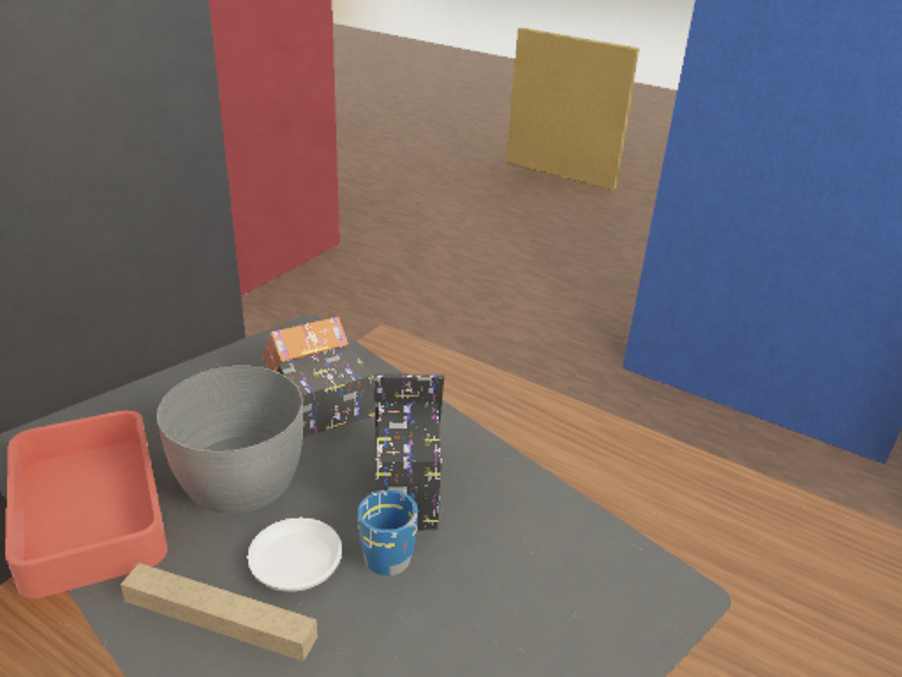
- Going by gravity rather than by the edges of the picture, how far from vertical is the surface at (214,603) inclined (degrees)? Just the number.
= 89
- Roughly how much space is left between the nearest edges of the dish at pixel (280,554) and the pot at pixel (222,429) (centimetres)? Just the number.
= 3.3
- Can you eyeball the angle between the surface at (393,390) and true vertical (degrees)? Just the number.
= 22
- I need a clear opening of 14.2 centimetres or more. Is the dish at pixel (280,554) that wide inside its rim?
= no
